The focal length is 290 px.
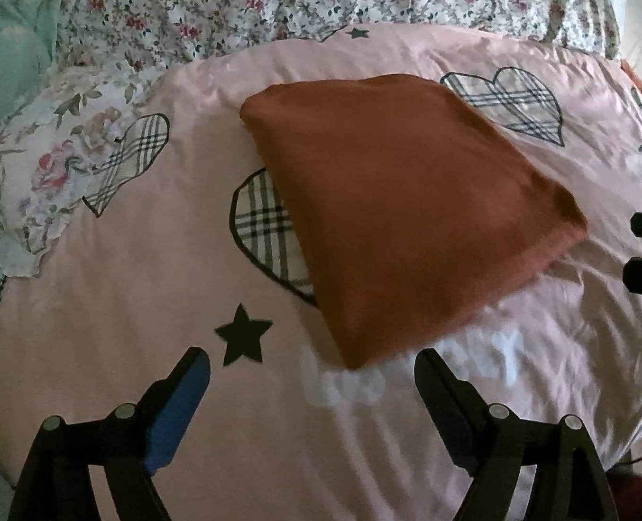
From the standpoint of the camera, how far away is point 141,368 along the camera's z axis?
7.64 inches

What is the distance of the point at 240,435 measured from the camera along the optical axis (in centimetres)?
16.4

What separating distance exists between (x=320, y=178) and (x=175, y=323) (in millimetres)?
164

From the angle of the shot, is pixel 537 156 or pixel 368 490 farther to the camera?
pixel 537 156

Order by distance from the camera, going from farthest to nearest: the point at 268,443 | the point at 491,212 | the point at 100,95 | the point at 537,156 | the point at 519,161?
the point at 100,95, the point at 537,156, the point at 519,161, the point at 491,212, the point at 268,443

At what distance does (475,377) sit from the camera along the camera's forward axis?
0.163m

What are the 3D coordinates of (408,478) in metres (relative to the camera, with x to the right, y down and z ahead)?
(0.055, 0.133, 0.137)

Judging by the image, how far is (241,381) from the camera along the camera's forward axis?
18.4 cm

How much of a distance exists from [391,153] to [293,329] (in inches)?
6.30

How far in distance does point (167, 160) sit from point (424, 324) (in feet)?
1.162

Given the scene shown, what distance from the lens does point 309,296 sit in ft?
0.696

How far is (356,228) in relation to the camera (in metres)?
0.194

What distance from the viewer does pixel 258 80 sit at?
0.374 m

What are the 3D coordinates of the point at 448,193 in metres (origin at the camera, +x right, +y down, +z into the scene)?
(0.097, -0.052, 0.203)

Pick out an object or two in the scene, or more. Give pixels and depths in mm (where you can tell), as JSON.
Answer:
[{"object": "floral pillow", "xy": [48, 171]}, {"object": "rust-orange garment", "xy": [403, 203], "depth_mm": 200}, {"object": "pink bedcover", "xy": [127, 332], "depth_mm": 212}]

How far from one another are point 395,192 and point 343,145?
6.7 centimetres

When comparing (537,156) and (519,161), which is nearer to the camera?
(519,161)

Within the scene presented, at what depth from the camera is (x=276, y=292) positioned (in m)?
0.217
